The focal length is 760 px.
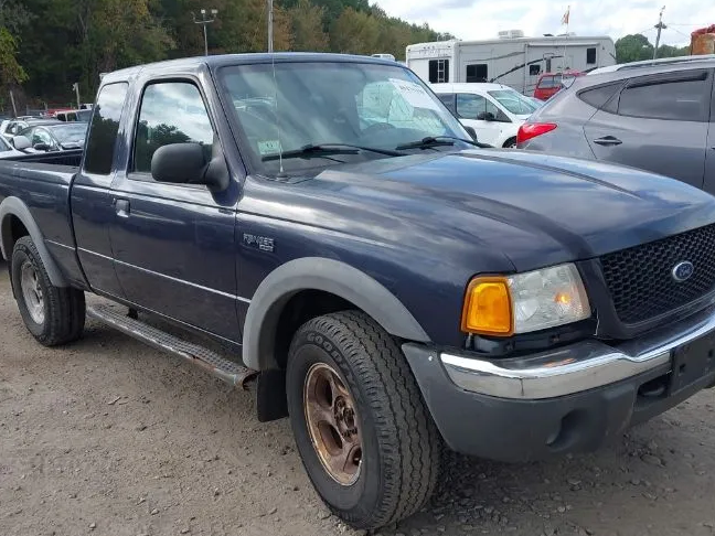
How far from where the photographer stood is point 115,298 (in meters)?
4.53

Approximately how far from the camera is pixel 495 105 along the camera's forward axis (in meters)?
13.4

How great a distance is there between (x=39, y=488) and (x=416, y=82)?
2.92 meters

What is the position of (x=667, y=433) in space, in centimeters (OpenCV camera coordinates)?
(150, 80, 372)

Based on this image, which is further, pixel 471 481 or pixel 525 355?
pixel 471 481

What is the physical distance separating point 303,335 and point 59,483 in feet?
5.01

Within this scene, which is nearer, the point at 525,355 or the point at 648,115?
the point at 525,355

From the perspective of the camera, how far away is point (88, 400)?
455 centimetres

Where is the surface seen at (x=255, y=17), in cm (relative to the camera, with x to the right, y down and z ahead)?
(-964, -2367, 7242)

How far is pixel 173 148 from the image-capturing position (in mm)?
3235

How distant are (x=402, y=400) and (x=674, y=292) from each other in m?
1.10

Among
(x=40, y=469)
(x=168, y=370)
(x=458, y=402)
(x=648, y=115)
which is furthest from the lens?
(x=648, y=115)

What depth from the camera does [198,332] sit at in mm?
3832

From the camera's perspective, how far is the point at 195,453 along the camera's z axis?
381 cm

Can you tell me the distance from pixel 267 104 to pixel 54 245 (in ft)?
7.04

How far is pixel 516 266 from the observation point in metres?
2.48

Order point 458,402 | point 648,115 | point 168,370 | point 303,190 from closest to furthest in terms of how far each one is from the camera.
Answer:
point 458,402
point 303,190
point 168,370
point 648,115

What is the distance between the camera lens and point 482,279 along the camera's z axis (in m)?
2.48

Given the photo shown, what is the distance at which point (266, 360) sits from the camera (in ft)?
10.8

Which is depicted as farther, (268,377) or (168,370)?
(168,370)

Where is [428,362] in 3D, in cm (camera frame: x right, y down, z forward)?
(24, 32, 258)

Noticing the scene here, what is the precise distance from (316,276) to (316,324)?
7.7 inches

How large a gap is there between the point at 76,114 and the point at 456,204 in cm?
2180
